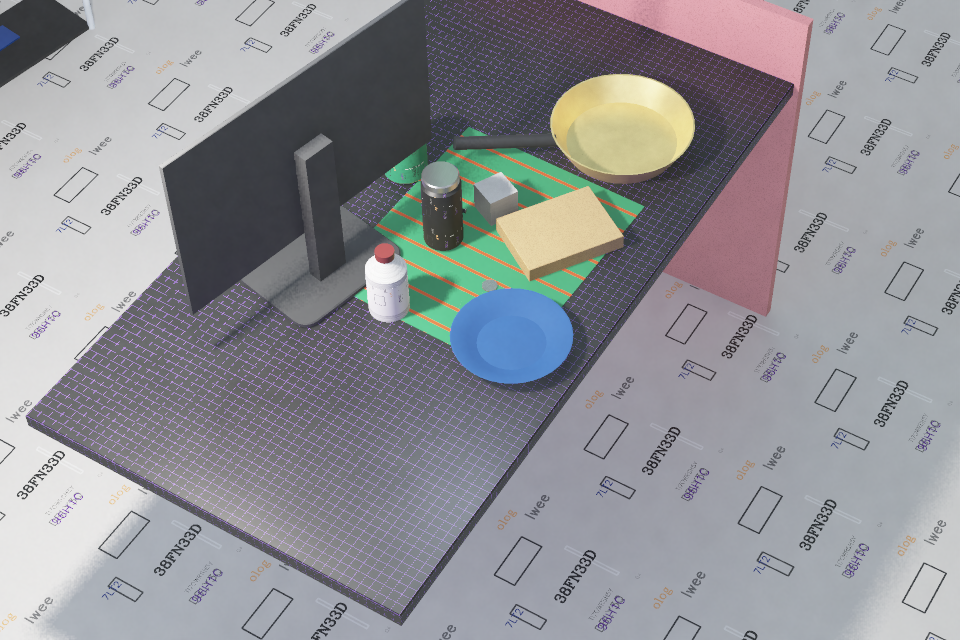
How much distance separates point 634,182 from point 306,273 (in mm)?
564

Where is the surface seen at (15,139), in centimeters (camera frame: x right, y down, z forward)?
(-100.1, -38.9, 414.4)

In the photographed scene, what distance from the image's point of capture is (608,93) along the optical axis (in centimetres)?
327.8

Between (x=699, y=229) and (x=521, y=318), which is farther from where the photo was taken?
(x=699, y=229)

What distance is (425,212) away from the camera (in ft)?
9.906

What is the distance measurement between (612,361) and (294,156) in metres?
1.077

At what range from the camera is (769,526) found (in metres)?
3.467

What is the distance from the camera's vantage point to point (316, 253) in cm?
297.9

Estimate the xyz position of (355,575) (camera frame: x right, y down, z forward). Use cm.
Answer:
(-17.4, 35.8, 269.1)

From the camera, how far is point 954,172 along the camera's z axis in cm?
402.4

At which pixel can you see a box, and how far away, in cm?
[559,233], 306.0 cm

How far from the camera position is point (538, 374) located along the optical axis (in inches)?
113.72

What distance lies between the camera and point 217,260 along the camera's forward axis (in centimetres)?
283.9

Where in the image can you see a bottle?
(387, 284)

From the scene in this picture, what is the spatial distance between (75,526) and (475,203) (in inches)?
39.10

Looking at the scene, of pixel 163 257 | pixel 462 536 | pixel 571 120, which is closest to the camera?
pixel 462 536

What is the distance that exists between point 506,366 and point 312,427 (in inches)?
12.15

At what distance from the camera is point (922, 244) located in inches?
153.39

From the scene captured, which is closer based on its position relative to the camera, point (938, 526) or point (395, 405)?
point (395, 405)
